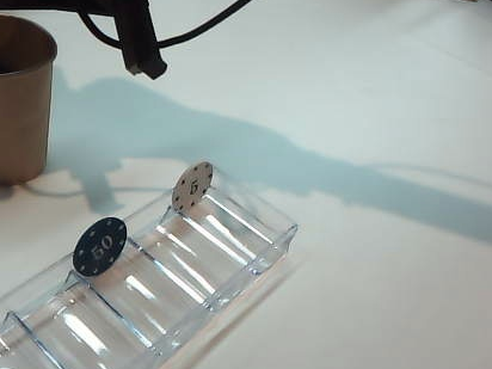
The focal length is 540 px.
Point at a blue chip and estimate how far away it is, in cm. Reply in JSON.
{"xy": [98, 247], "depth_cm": 30.6}
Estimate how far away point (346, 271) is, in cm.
34.5
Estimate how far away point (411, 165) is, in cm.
43.4
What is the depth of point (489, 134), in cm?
47.8
